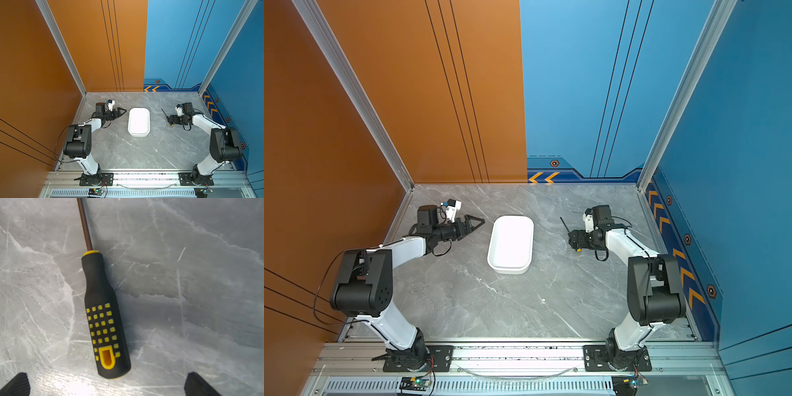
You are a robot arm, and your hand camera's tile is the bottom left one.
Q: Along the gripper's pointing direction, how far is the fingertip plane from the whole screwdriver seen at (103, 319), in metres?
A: around 0.041 metres
